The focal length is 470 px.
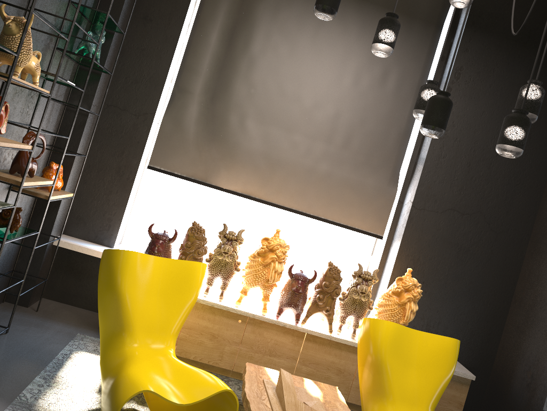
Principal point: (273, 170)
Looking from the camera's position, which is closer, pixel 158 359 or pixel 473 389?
pixel 158 359

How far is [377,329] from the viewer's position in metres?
2.93

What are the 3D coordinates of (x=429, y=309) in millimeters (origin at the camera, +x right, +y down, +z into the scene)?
(1345, 1189, 4066)

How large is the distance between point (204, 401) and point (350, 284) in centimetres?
146

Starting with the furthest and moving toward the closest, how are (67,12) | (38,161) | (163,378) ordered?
(38,161) → (67,12) → (163,378)

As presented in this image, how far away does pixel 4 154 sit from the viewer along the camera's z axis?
2981 millimetres

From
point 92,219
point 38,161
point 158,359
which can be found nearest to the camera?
point 158,359

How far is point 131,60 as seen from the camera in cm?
407

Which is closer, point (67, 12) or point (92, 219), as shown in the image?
point (67, 12)

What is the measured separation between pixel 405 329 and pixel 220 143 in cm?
211

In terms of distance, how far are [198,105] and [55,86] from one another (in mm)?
1158

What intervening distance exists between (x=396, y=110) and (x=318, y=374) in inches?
91.7

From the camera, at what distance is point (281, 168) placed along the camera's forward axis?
4.17 metres

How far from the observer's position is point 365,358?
2956 millimetres

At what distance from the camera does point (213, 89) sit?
4122 millimetres

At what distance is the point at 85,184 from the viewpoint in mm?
4036

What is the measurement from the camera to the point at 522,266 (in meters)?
4.13

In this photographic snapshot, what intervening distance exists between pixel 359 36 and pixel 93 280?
3156 millimetres

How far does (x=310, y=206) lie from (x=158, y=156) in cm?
140

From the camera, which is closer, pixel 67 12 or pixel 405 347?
pixel 405 347

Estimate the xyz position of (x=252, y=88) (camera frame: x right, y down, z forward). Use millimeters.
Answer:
(-185, -727, 4140)

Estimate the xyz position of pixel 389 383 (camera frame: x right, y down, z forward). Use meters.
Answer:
(0.70, 1.28, 2.85)

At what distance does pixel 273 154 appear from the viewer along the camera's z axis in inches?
164
